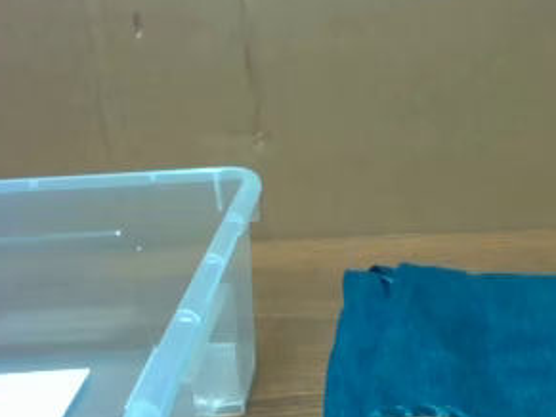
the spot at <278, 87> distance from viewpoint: 60 centimetres
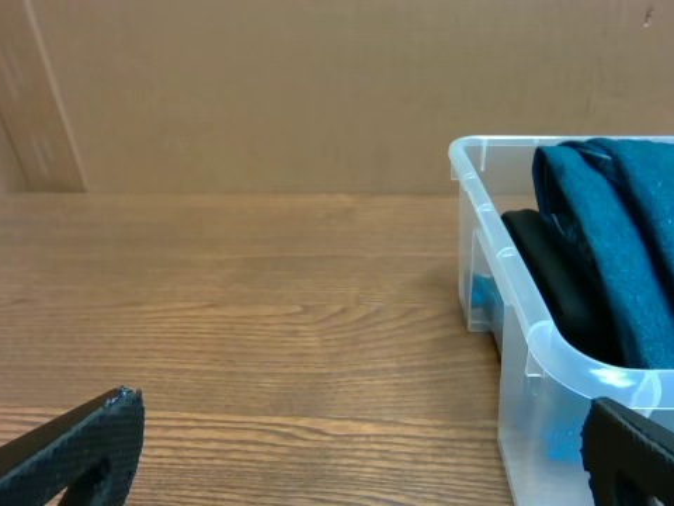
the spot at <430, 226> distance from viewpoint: 53 centimetres
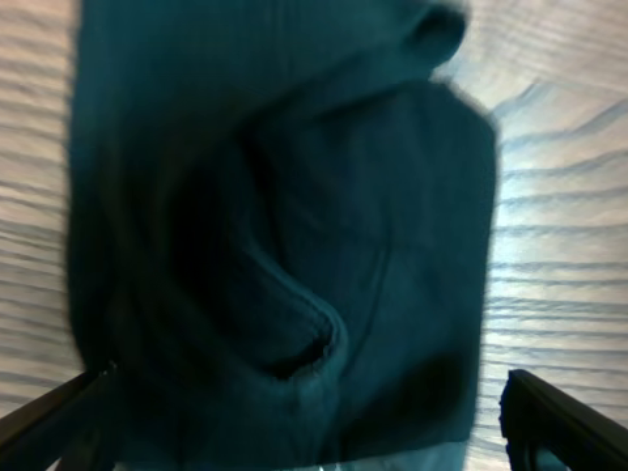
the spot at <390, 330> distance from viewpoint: 13 centimetres
